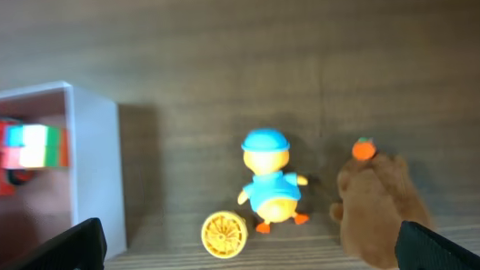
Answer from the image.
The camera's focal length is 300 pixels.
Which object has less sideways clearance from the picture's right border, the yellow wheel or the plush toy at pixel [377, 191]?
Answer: The plush toy.
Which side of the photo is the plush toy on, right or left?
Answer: Right.
